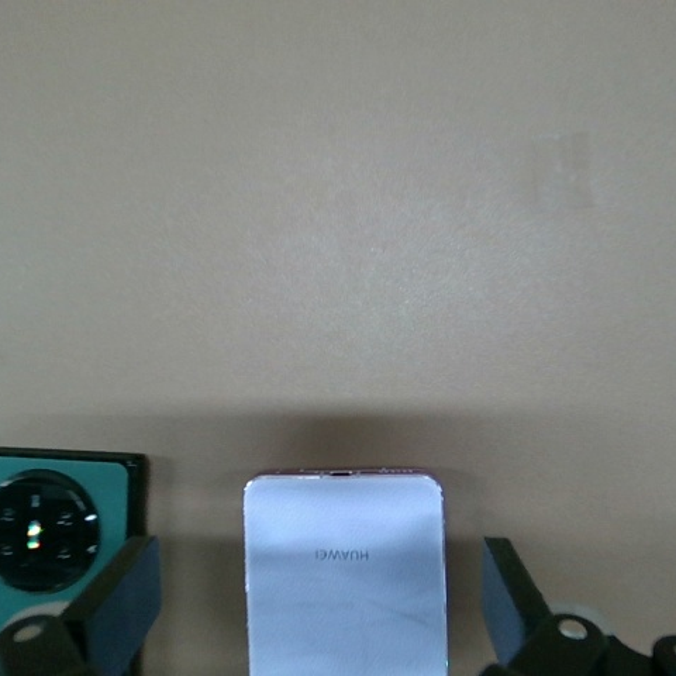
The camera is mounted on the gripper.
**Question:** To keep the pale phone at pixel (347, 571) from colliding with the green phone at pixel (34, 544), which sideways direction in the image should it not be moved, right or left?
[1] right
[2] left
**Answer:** 2

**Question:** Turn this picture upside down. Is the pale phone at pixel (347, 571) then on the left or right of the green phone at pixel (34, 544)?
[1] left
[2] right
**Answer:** 1

